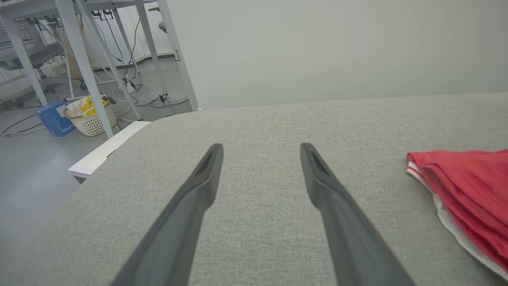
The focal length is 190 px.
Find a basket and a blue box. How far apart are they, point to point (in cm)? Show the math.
Basket: pixel (93, 120), depth: about 120.6 cm
Blue box: pixel (55, 120), depth: about 126.0 cm
Difference across the image: about 33.1 cm
Depth difference = 126.0 - 120.6 = 5.4 cm
Total distance = sqrt(difference across the image^2 + depth difference^2) = sqrt(33.1^2 + 5.4^2) = 33.5 cm
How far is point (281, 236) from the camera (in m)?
0.187
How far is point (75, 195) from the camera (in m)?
0.292
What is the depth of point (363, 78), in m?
0.590
